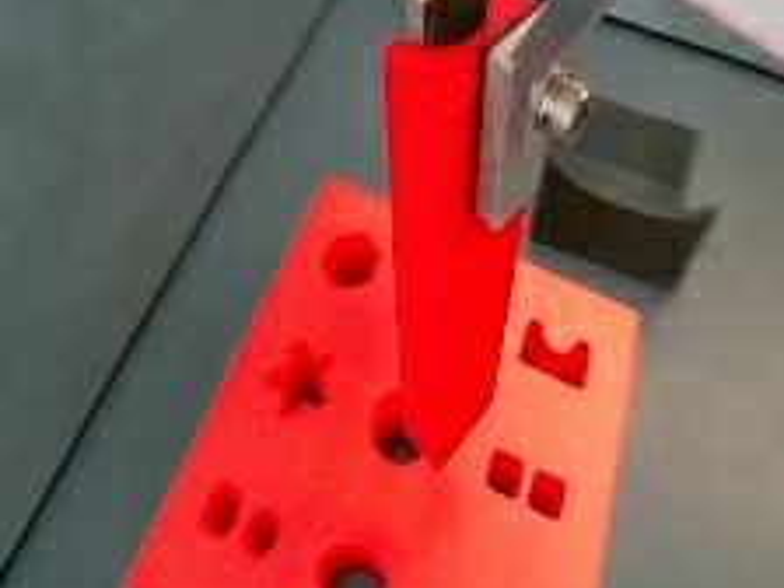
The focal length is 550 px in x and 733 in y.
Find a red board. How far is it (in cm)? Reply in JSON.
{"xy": [292, 484], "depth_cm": 30.3}
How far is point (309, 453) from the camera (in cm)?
31.1
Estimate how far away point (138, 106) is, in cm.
37.0
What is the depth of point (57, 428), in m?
0.34
